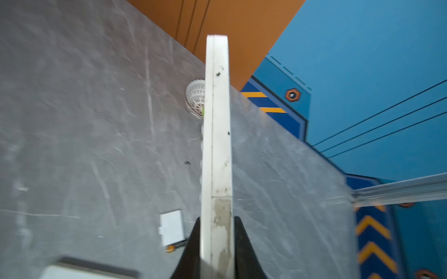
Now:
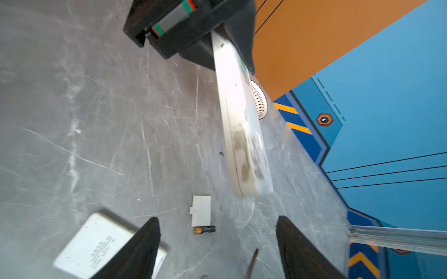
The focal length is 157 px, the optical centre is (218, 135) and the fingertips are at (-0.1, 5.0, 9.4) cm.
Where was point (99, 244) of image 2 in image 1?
out of view
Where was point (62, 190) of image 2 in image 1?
[15, 252]
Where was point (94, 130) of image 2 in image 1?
[40, 182]
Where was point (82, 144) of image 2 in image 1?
[29, 200]
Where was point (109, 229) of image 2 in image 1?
[68, 275]
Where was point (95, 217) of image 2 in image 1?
[51, 269]
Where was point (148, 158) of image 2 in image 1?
[104, 192]
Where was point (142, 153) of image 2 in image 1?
[97, 189]
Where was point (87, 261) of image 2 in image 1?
out of view
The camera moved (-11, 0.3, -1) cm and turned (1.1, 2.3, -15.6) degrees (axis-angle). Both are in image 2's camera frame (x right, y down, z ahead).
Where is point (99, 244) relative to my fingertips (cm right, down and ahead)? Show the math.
In image 1: out of view, so can't triangulate
Estimated depth ≈ 20.5 cm
Right of the camera ≈ -15.5 cm
Down from the camera ≈ 13.5 cm
From the fingertips = (right, down, depth) - fingertips = (-15.5, 13.5, 20.5) - (-0.1, 5.0, 9.4) = (-15.4, 8.5, 11.1) cm
Between the fingers? no
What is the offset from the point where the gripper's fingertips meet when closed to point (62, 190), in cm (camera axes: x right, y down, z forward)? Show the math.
In image 1: (15, 252)
Lens distortion: small
Corrected for the turn = (15, 252) rotated by (-1.1, -2.3, 15.6) degrees = (-32, 199)
Disparity in x = -32 - 62 = -94 px
Pixels from centre = -32 - 218 = -250 px
Depth = (focal length · move right - pixels from centre · move ahead) / disparity = (157 · (-11) - (-250) · (-1)) / (-94) = (-1727 - 250) / (-94) = -1977 / (-94) = 21.0 cm
Right of the camera ≈ -20.9 cm
Down from the camera ≈ 7.0 cm
From the fingertips = (right, down, depth) - fingertips = (-20.9, 7.0, 21.0) - (-0.1, 5.0, 9.4) = (-20.8, 2.0, 11.6) cm
Between the fingers? no
